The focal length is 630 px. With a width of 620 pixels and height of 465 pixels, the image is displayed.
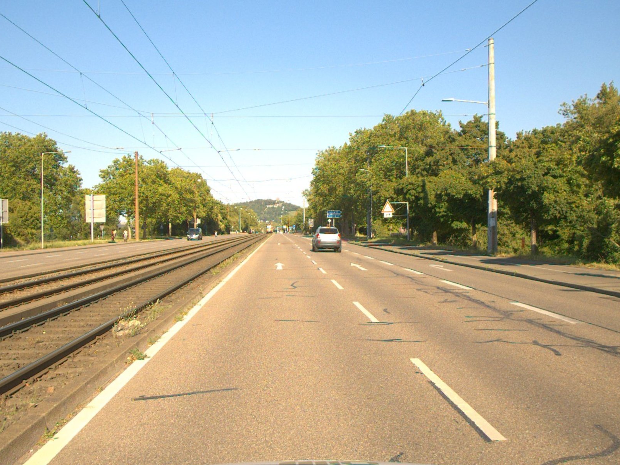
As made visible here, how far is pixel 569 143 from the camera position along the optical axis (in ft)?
111

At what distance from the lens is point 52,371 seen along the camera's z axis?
7.17m

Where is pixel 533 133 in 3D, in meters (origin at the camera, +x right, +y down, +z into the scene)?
(25.09, -10.57, 70.84)

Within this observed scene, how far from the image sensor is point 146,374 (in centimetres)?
658

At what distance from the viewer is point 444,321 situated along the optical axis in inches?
421

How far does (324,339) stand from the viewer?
8.78 meters

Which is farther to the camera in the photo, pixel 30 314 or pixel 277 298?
pixel 277 298

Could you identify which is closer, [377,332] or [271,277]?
[377,332]

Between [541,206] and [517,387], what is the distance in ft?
80.2

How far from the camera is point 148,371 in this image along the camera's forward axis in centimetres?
663

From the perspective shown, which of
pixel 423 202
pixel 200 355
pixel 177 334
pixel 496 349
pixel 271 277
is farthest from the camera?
pixel 423 202

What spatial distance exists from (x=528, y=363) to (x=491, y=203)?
2890cm

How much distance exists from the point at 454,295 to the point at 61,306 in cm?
893

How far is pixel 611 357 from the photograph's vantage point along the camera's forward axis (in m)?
7.68

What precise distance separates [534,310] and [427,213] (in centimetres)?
3648

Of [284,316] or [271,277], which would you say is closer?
[284,316]

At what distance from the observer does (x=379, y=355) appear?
25.3 feet

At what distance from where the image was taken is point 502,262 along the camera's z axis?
2704 cm

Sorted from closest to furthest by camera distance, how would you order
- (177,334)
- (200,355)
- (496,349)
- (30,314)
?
(200,355)
(496,349)
(177,334)
(30,314)

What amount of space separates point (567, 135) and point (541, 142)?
44.7 meters

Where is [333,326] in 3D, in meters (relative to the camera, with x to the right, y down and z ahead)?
(0.37, 1.43, 9.96)

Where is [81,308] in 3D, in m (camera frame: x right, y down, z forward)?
(-4.83, 1.53, 13.15)

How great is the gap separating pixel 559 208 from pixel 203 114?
1863 centimetres
